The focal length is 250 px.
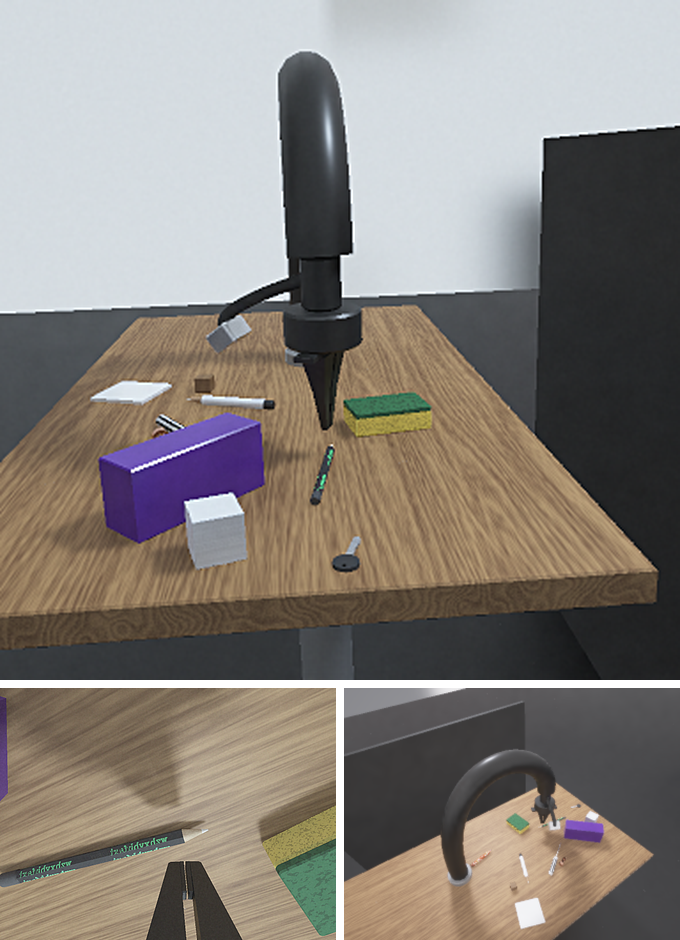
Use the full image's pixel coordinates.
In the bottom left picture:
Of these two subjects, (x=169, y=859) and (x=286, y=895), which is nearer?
(x=169, y=859)

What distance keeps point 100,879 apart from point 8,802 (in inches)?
3.01

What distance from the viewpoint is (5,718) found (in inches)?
4.24

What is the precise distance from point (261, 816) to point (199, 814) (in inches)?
1.50

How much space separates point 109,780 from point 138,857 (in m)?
0.059

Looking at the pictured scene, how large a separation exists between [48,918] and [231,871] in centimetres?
15.0

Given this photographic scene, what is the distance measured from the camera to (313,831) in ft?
0.470

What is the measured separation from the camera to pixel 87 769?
12.6cm

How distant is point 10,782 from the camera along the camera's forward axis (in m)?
0.128

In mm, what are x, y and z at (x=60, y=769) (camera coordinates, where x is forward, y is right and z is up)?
(126, -55, 23)

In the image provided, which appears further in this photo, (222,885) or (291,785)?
(222,885)

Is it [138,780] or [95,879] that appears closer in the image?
[138,780]

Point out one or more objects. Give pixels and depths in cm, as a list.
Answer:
- pencil [99, 857]: 15.1 cm
- sponge [309, 867]: 13.7 cm

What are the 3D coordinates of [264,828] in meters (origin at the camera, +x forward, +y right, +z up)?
(0.156, 0.061, -0.010)

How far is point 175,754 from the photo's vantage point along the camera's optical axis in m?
0.124

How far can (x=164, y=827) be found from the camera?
0.495ft

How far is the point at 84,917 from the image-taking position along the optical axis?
0.200 m

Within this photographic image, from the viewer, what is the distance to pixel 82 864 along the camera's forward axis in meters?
0.153
